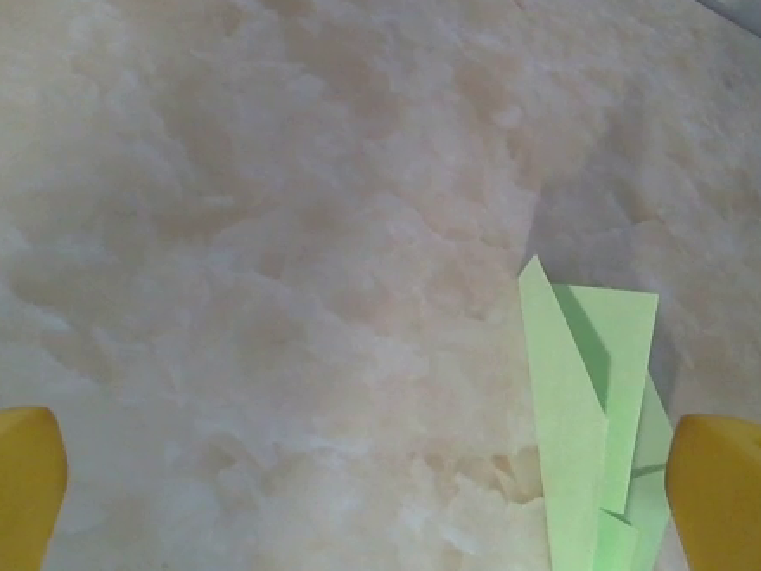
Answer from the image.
In this wrist-cam shot, is the plane at (599, 435) right of the fingers?

Yes.

How far ahead along the tool axis is the plane at (599, 435) from the TCP? I need it in m.

0.147 m.

